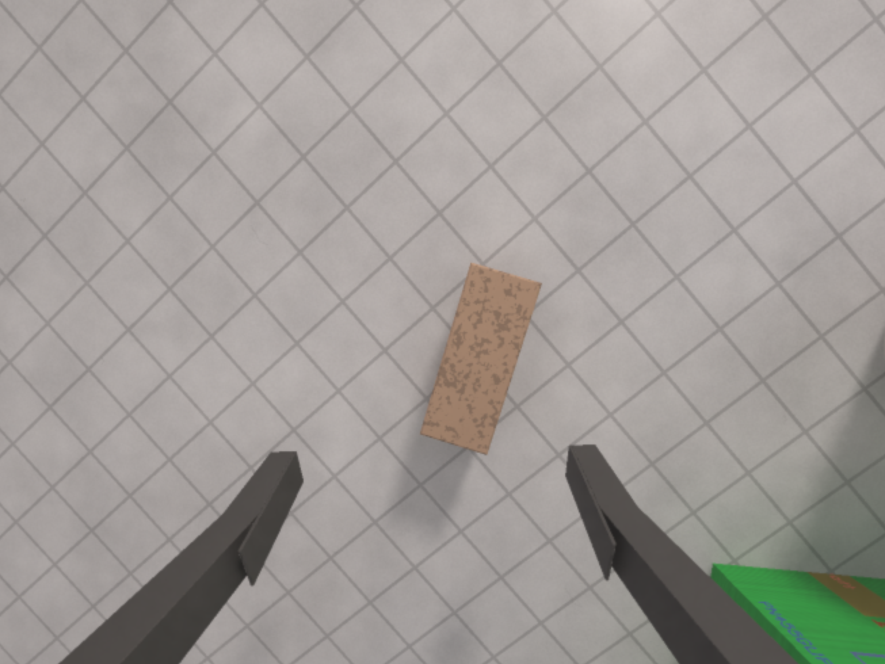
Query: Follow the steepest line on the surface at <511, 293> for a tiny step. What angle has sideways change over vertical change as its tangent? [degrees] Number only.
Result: 90
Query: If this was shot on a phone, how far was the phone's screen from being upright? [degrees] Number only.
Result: 85
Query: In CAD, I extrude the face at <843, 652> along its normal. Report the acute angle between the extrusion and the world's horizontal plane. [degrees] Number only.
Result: 0
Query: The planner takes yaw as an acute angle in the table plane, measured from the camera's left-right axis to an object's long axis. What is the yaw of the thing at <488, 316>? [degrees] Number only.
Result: 73
